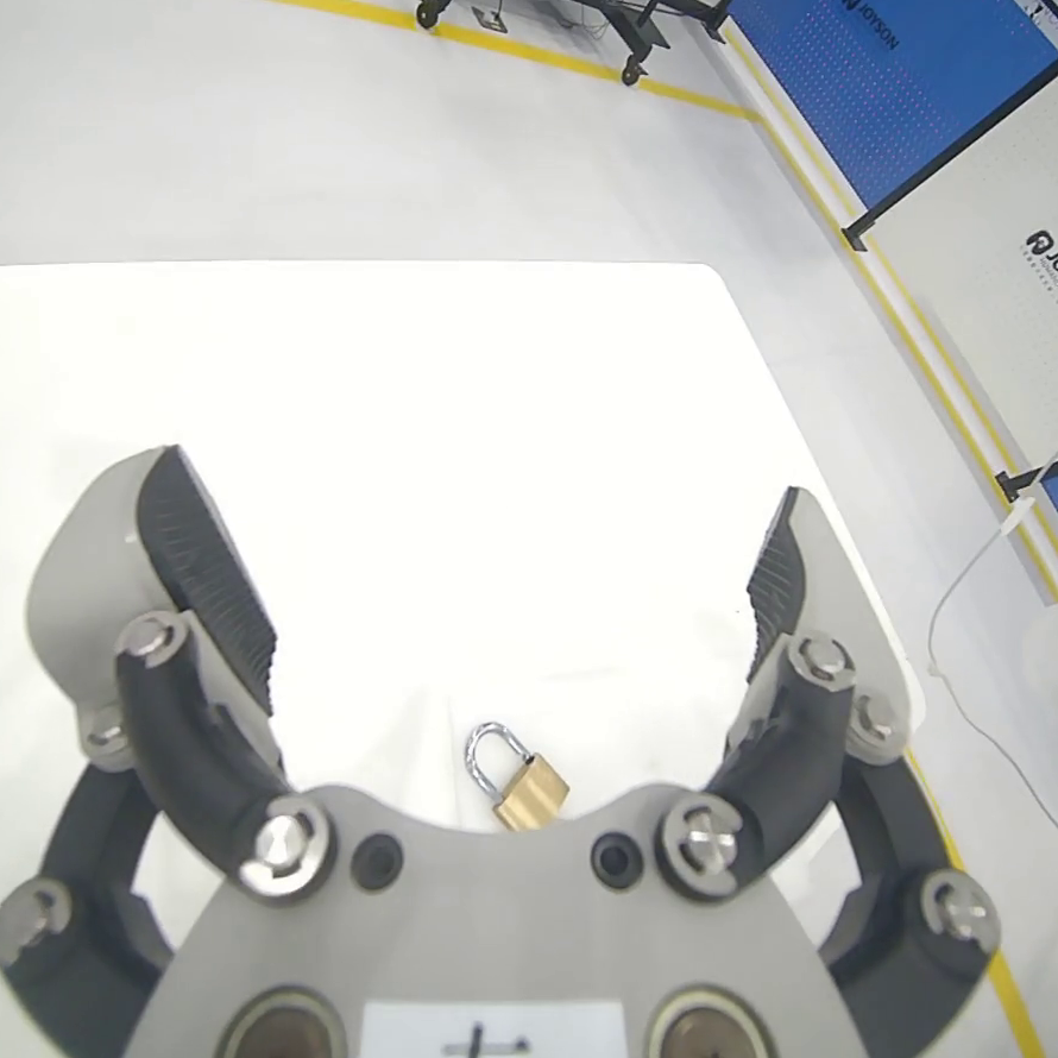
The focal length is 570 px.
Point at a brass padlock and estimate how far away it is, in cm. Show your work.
Location: (531, 801)
Endpoints: (491, 797), (534, 754)
Apparent size = sqrt((534 - 491)**2 + (797 - 754)**2) = 61 px
True size ~ 3.8 cm
Depth = focal length * true size / apparent size = 570 * 3.8 / 61 = 35.5 cm
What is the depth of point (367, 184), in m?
1.474
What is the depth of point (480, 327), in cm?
50.0
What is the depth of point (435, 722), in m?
0.361
